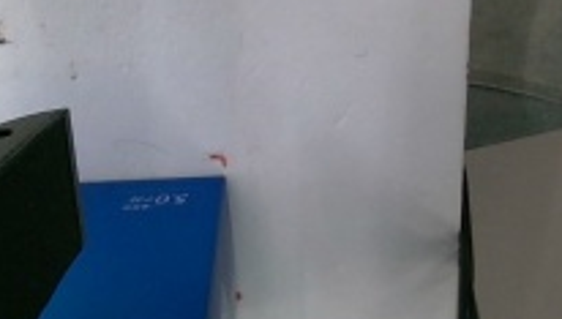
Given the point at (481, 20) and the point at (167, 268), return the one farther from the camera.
The point at (481, 20).
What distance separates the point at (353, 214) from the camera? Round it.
Around 37 cm.
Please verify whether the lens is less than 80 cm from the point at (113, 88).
Yes.
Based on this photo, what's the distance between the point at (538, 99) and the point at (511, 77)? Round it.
Around 3 cm.
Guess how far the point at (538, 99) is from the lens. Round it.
Around 43 cm.
